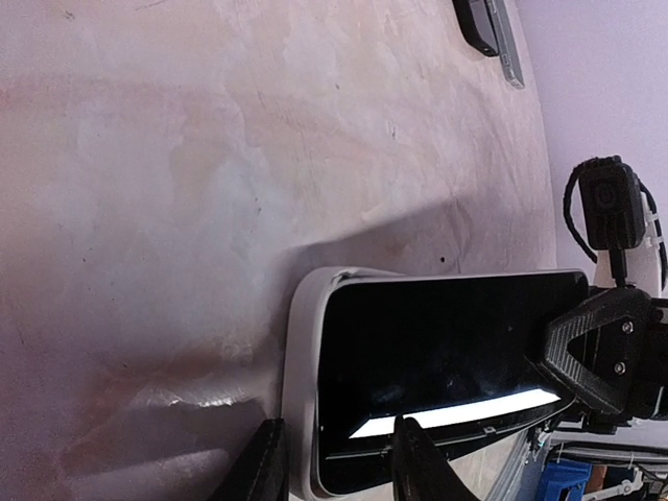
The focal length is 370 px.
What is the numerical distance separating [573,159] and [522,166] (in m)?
0.345

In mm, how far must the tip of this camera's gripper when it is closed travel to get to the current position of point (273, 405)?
20

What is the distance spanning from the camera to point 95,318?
62 mm

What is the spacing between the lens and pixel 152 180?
73mm

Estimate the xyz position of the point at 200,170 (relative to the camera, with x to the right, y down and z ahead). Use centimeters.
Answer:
(-3.2, -1.9, 8.2)

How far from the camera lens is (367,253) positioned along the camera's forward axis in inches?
5.20

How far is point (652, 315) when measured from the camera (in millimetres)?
144

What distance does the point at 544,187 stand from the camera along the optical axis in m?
0.488

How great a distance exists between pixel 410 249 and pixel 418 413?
0.071 meters

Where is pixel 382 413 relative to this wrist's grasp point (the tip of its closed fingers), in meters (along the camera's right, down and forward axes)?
(0.013, -0.001, 0.010)

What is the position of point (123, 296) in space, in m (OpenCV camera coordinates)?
(-0.044, 0.009, 0.067)

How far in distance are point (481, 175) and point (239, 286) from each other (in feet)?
0.664

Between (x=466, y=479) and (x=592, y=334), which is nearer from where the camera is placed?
(x=592, y=334)

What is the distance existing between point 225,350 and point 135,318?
2.5cm

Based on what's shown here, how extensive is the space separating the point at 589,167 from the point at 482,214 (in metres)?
0.080

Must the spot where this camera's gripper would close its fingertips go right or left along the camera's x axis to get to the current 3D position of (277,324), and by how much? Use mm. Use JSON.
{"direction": "left", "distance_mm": 17}

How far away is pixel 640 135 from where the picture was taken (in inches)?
19.29

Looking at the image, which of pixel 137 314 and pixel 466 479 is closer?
pixel 137 314

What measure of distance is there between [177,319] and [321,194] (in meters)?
0.059

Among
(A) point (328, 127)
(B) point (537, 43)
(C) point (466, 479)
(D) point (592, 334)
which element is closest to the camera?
(A) point (328, 127)

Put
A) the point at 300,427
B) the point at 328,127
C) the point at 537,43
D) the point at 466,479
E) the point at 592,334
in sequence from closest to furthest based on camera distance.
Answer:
the point at 300,427, the point at 328,127, the point at 592,334, the point at 466,479, the point at 537,43

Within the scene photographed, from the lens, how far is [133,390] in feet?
0.221

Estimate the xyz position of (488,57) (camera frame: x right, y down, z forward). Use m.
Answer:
(0.143, -0.180, 0.291)

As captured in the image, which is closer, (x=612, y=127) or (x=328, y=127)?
(x=328, y=127)

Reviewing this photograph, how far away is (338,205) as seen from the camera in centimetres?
12.1

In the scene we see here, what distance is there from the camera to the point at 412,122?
0.533 ft

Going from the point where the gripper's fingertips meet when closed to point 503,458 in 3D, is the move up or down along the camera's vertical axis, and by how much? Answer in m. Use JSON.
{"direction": "down", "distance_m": 0.164}
